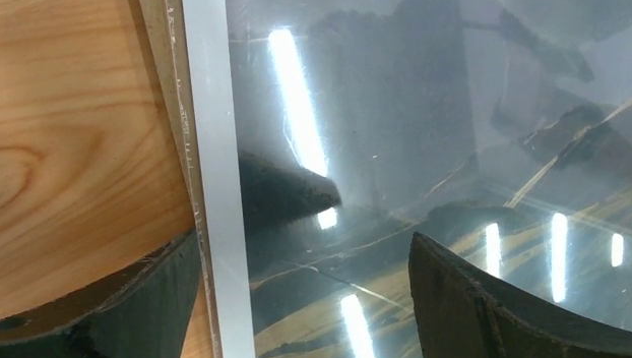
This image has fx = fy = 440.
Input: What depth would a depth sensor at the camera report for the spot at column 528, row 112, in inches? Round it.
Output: Roughly 8 in from the viewpoint.
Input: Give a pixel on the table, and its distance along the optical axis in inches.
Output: column 1, row 124, 5 in
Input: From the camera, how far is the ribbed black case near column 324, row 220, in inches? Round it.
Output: The camera can't see the ribbed black case from here.
